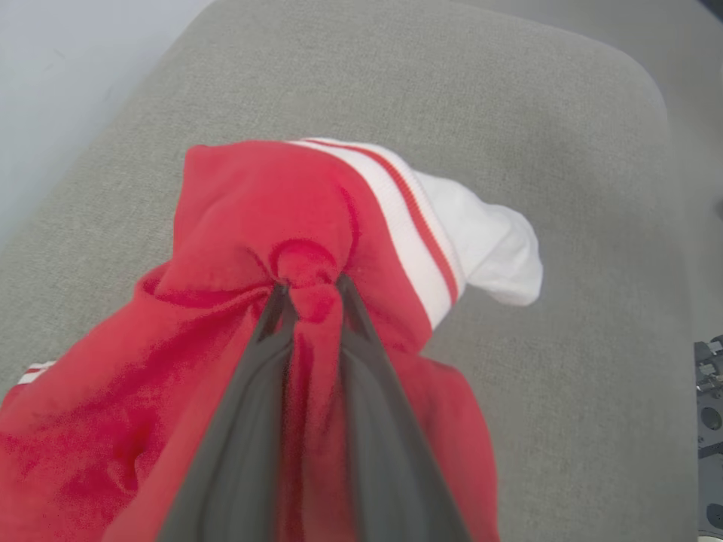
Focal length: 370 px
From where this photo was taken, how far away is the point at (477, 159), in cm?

31.3

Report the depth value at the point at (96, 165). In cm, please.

27.8

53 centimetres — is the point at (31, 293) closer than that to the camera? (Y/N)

Y

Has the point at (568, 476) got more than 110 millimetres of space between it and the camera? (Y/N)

Y

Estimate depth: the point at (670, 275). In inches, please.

11.7

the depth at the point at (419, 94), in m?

0.342

